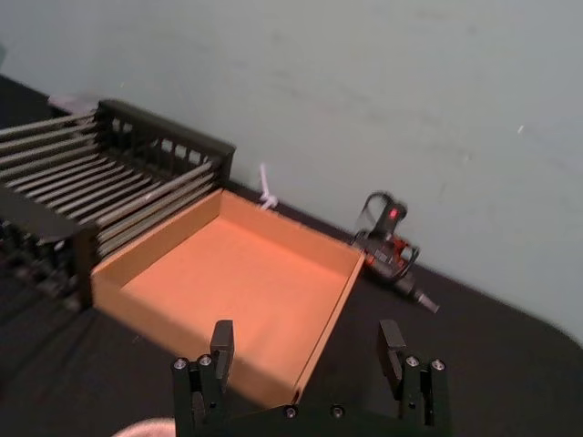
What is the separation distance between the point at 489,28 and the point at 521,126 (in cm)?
10.7

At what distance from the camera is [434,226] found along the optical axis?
0.472 meters

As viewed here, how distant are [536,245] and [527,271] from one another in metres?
0.038

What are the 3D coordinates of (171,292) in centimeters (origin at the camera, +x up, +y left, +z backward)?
(-6.7, 11.8, -34.7)

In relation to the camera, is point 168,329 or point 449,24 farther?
point 449,24

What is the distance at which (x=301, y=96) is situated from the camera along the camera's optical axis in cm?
47.7

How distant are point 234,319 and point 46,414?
154 millimetres

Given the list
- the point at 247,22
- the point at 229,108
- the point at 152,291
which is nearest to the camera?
the point at 152,291

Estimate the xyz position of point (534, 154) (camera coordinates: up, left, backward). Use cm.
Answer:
(7.7, -26.6, -39.2)

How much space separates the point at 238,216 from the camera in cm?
46.0

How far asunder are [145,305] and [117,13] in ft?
1.636

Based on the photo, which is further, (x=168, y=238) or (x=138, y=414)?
(x=168, y=238)

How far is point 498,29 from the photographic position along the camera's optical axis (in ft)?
1.185

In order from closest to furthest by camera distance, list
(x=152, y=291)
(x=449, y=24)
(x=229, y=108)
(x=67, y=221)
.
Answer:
(x=67, y=221), (x=152, y=291), (x=449, y=24), (x=229, y=108)

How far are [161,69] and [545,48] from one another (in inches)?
19.89

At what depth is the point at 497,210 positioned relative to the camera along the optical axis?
432 millimetres

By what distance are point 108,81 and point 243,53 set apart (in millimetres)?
283

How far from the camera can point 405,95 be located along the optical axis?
422 millimetres

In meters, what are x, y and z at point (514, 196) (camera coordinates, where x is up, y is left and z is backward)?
(0.033, -0.259, -0.418)

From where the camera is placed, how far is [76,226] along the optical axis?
0.267 metres

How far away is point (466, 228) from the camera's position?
45.5cm

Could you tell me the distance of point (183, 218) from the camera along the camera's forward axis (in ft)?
1.294

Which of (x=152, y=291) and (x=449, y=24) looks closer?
(x=152, y=291)
